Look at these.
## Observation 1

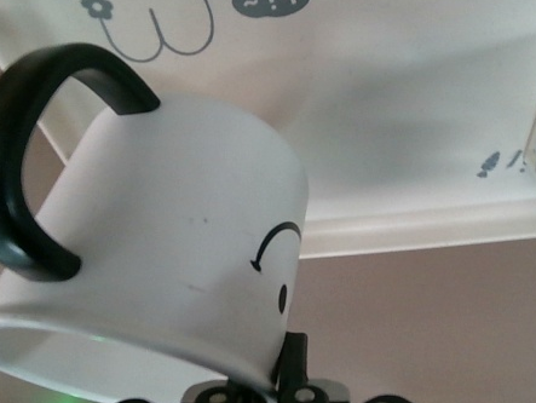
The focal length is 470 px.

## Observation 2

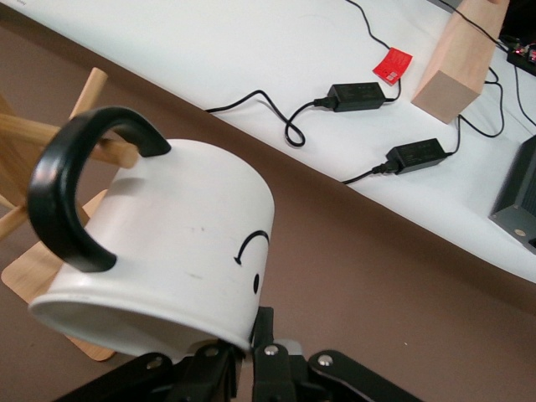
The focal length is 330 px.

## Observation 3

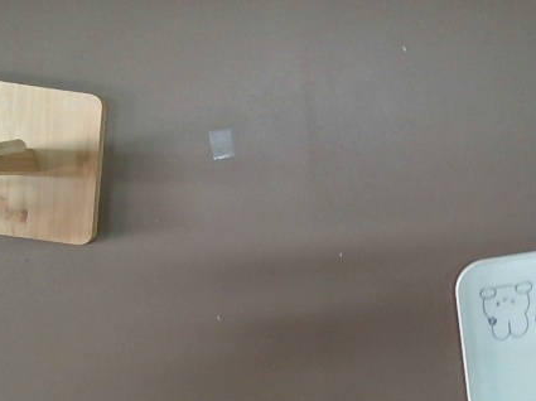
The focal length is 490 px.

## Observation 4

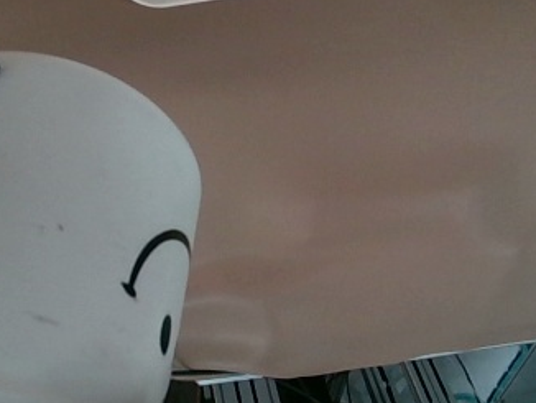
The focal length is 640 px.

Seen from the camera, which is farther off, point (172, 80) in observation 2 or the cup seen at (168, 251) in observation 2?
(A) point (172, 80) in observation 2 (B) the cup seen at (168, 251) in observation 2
(A) point (172, 80) in observation 2
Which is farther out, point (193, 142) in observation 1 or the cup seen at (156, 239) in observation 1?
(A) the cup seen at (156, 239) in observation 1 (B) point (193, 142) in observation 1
(B) point (193, 142) in observation 1
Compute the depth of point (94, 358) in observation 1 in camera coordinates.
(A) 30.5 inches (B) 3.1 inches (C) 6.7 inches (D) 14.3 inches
(C) 6.7 inches
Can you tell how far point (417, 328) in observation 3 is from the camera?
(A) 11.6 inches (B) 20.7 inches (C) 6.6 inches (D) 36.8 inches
(B) 20.7 inches
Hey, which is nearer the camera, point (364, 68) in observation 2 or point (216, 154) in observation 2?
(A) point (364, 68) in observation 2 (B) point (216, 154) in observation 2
(B) point (216, 154) in observation 2
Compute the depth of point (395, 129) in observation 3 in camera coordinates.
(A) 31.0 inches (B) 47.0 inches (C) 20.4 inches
(C) 20.4 inches
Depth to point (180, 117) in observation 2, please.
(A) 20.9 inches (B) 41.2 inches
(A) 20.9 inches
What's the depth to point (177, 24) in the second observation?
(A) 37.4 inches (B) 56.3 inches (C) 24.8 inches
(C) 24.8 inches
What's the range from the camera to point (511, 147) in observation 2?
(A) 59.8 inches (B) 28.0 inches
(B) 28.0 inches
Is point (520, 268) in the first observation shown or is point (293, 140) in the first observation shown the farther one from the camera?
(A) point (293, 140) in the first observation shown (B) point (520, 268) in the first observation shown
(B) point (520, 268) in the first observation shown
